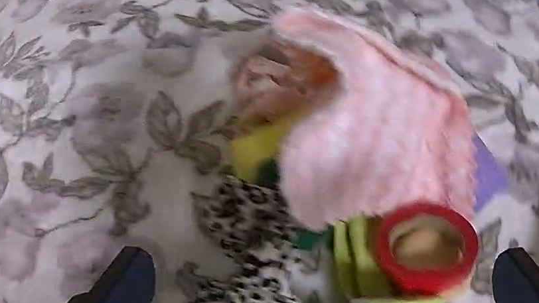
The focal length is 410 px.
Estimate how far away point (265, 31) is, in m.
0.340
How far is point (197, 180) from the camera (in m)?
0.261
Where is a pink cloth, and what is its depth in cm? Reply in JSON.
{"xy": [390, 142], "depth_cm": 21.9}
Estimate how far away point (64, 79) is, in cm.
29.5
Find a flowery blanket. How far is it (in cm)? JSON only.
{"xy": [36, 121], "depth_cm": 27.1}
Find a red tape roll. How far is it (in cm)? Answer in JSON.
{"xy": [420, 282], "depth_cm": 20.1}
